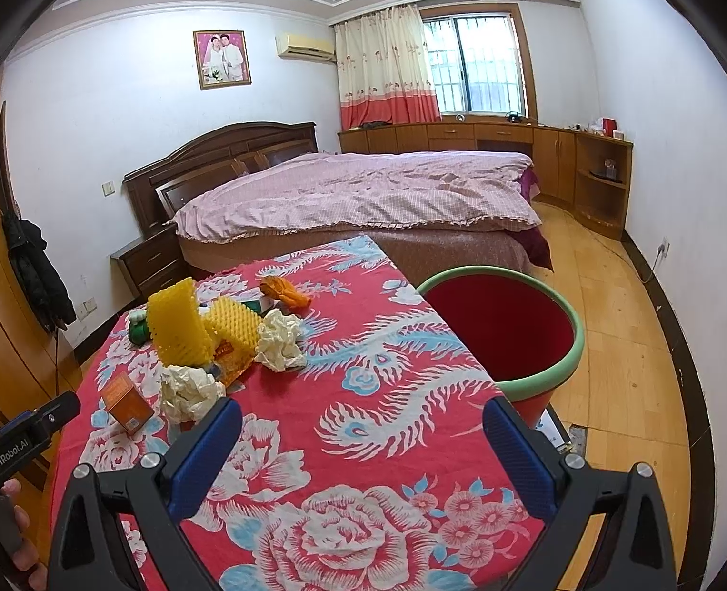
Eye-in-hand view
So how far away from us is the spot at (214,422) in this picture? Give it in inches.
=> 3.4
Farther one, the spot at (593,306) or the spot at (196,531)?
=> spot at (593,306)
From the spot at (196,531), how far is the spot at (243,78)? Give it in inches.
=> 120.5
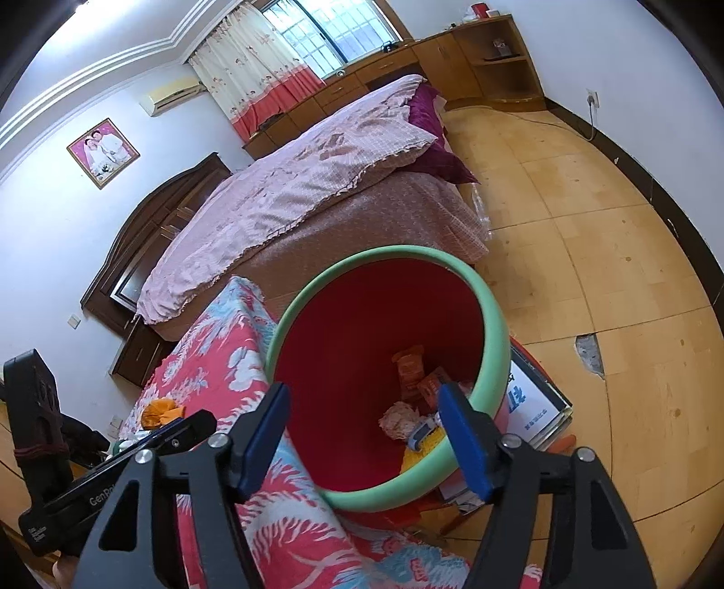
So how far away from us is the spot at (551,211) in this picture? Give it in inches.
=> 32.6
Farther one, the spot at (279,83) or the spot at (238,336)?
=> spot at (279,83)
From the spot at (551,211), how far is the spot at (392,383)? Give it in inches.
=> 36.7
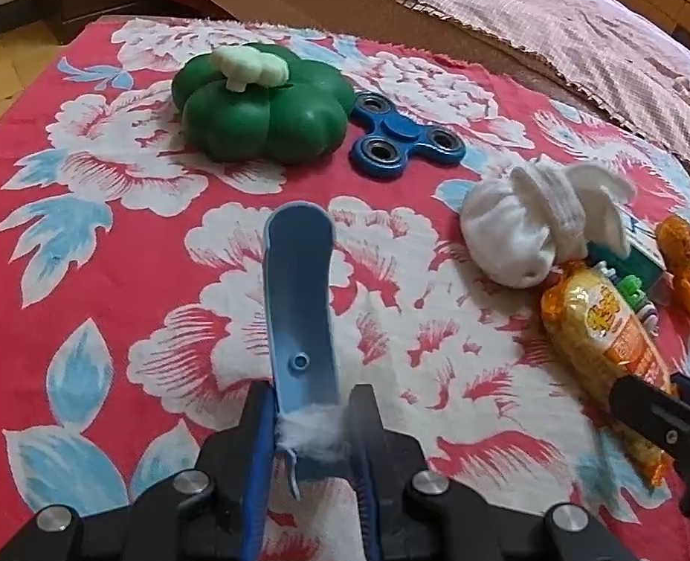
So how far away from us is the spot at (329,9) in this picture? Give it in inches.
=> 36.2
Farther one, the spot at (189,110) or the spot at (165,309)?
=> spot at (189,110)
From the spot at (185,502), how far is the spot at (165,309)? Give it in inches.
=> 3.7
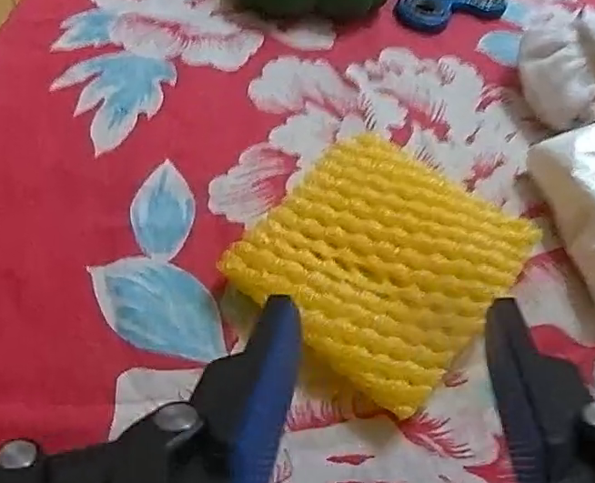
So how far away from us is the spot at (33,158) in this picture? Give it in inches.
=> 7.8
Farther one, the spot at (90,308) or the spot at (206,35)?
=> spot at (206,35)
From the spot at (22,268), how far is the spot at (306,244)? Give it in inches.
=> 3.9
